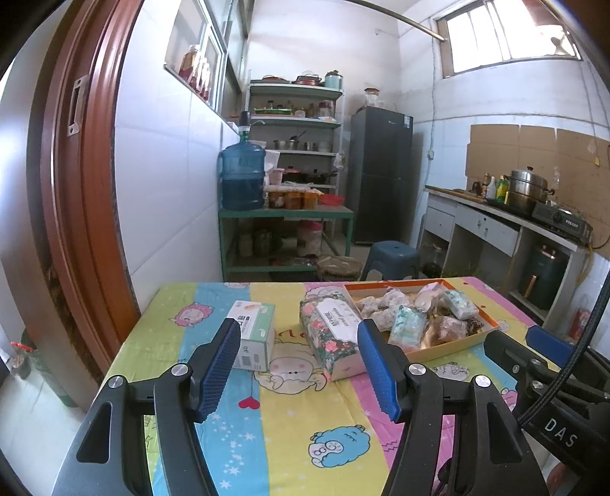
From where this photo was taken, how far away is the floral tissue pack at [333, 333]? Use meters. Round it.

Maybe 0.32 m.

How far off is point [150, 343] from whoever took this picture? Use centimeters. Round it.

It's 34 cm away.

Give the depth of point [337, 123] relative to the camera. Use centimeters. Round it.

Around 217 cm.

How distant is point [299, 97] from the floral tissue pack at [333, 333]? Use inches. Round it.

The distance is about 109 in.

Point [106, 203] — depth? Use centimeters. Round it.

Point [106, 203] sits about 30 cm away.

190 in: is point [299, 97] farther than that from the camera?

No.

